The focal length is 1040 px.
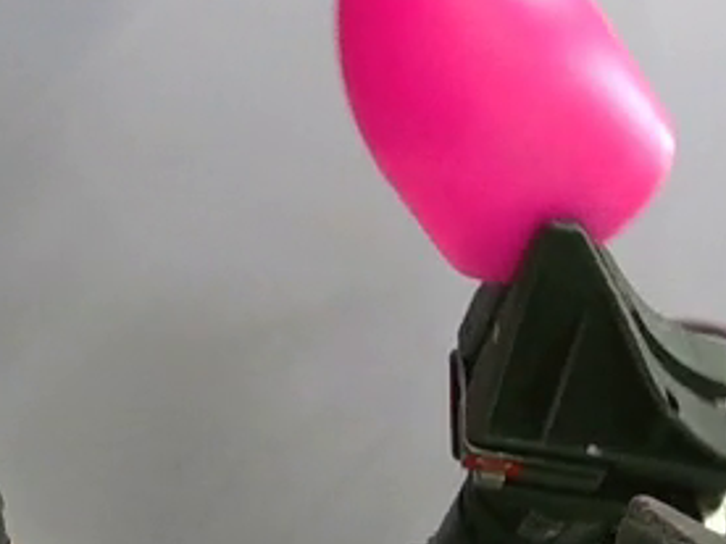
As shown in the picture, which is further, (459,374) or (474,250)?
(459,374)

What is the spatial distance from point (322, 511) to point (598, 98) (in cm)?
60.4

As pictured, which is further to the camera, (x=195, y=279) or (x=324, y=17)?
(x=195, y=279)

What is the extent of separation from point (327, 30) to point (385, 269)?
17.9 cm

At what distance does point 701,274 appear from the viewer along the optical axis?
2.463ft

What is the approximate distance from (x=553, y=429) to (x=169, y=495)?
1.932ft

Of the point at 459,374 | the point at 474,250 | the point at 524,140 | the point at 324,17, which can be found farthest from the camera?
the point at 324,17

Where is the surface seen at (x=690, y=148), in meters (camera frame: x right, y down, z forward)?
(0.225, -0.084, 0.734)

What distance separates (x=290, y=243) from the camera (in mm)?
799

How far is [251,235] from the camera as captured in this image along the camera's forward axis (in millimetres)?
804

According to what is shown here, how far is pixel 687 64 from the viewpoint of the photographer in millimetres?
723

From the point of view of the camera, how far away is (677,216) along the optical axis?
2.444ft

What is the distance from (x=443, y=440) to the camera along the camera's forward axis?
2.661 feet

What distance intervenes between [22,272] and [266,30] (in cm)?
28.3

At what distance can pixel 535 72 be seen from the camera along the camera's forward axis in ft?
0.959

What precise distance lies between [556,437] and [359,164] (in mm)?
465

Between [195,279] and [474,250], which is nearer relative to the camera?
[474,250]

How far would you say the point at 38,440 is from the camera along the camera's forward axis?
2.857 ft

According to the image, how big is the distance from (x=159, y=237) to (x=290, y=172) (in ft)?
0.394

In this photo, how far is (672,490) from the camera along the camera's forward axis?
35.0 centimetres

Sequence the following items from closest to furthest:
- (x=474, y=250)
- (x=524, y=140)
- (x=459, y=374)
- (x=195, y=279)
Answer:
1. (x=524, y=140)
2. (x=474, y=250)
3. (x=459, y=374)
4. (x=195, y=279)

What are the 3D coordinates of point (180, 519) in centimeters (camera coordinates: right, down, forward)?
(-15.7, 21.2, 86.5)

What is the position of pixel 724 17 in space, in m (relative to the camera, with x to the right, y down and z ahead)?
(0.240, -0.168, 0.713)
